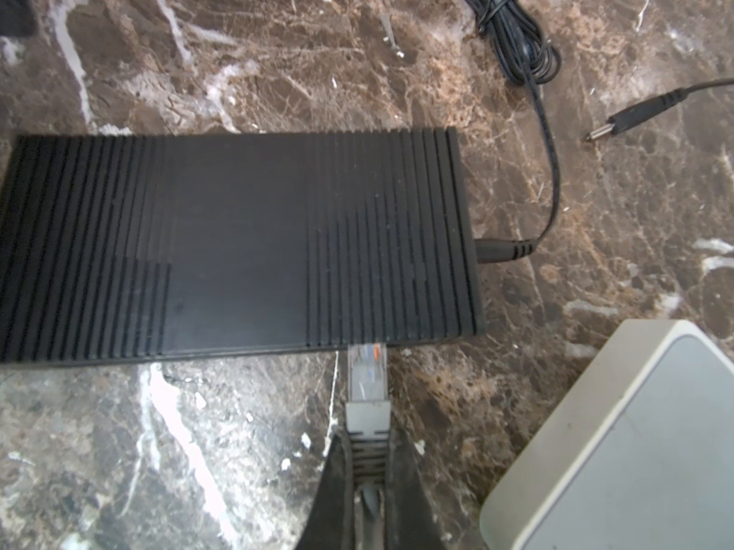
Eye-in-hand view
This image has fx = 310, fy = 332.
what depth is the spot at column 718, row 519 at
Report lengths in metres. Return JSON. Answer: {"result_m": 0.101}
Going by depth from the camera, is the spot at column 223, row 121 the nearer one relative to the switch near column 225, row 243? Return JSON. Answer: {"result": false}
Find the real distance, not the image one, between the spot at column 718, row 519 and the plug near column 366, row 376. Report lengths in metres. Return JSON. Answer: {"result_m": 0.125}
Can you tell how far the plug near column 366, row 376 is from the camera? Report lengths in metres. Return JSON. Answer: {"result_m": 0.092}
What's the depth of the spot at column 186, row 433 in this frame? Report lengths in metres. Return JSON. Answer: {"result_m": 0.115}
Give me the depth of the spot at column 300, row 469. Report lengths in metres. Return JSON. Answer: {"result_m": 0.116}
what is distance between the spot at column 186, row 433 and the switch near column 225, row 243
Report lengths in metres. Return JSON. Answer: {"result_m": 0.070}
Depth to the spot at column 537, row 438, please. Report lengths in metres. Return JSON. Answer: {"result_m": 0.120}
